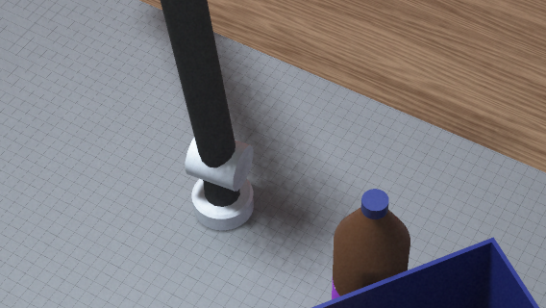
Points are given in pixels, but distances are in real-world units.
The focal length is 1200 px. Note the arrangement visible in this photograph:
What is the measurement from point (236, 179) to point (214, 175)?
0.097 feet

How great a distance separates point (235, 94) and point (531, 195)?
1.526 feet

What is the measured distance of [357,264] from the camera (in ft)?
4.395

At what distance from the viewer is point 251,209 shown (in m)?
1.664

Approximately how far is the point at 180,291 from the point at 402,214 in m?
0.326

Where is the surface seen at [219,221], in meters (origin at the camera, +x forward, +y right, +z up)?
(1.641, -0.073, -0.092)

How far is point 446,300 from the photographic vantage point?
1.440 meters

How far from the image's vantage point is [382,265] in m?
1.336

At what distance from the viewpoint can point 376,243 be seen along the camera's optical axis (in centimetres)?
132.4

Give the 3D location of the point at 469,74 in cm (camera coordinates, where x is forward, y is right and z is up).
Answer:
(273.0, 45.1, 18.2)

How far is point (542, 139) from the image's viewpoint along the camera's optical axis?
102.72 inches

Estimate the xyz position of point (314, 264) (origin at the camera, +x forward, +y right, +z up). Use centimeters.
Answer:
(162.4, 5.7, -14.9)

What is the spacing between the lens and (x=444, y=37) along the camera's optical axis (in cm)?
280.5

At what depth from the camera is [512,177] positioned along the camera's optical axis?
1707 mm

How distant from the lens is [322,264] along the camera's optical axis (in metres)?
1.624

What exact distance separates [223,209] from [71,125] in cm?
29.4
